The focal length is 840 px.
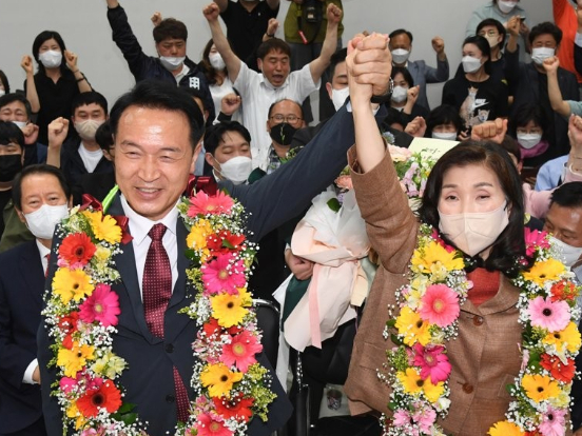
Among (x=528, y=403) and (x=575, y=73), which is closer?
(x=528, y=403)

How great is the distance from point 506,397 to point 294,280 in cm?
135

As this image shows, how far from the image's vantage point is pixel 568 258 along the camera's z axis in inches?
150

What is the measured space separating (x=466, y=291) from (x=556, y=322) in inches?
11.8

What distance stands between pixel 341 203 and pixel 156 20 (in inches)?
194

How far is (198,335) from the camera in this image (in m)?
2.49

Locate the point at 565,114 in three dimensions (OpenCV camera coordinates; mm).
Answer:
(2348, -888, 7213)

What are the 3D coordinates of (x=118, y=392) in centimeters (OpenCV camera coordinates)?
(-50, 50, 243)

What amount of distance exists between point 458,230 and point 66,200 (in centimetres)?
221

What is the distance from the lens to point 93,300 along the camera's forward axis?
8.16 feet

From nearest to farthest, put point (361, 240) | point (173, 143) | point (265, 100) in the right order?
point (173, 143) < point (361, 240) < point (265, 100)

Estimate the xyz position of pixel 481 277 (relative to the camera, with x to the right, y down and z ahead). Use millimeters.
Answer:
(622, 195, 2757)

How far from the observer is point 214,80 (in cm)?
805

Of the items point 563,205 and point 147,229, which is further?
point 563,205

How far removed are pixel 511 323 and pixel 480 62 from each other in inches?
214

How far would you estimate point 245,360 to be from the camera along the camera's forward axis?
252 cm

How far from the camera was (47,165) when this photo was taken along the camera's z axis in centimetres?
419

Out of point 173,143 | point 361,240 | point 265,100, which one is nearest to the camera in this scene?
point 173,143

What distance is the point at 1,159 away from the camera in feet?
17.1

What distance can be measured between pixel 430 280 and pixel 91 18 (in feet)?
25.6

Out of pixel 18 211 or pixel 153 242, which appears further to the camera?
pixel 18 211

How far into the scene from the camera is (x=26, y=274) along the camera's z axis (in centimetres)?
367

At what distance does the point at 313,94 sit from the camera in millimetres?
9149
